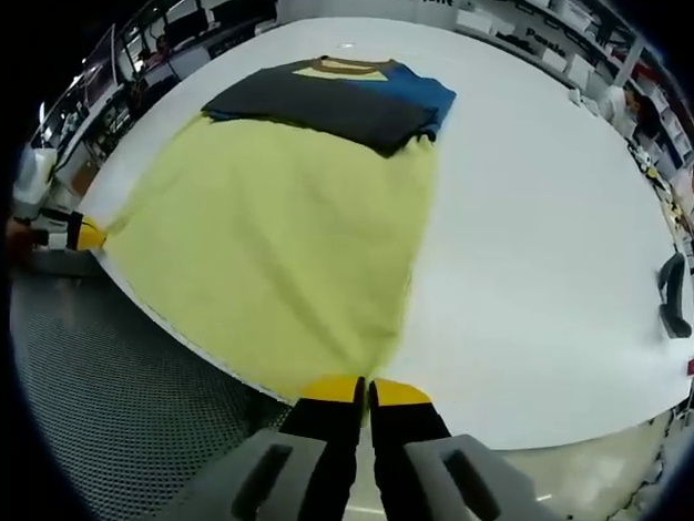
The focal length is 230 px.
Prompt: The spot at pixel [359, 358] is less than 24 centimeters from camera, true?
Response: Yes

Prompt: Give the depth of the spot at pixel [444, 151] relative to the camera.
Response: Around 19.8 centimeters

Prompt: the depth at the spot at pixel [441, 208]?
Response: Around 17.2 centimeters

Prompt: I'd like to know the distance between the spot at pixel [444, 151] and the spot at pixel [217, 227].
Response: Around 21.9 centimeters

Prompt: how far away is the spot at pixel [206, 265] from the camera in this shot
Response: Around 16.3 centimeters

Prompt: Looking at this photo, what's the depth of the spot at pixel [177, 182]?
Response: Around 20.3 centimeters

